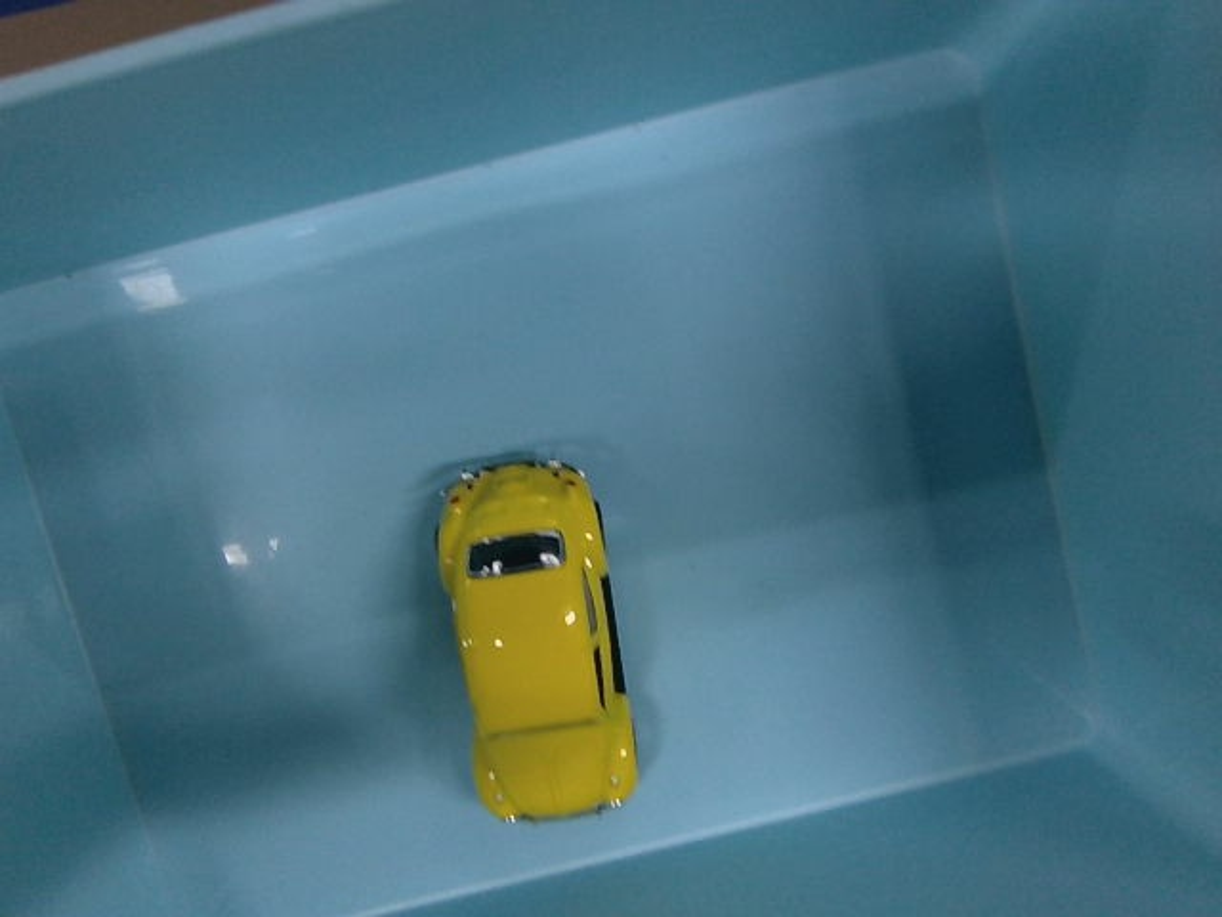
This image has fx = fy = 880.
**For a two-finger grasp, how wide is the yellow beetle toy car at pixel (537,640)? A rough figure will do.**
That'd be about 4 centimetres.

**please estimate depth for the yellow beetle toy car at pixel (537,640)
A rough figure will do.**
Maybe 23 centimetres.

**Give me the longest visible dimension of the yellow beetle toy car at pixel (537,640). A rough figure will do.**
Approximately 10 centimetres.

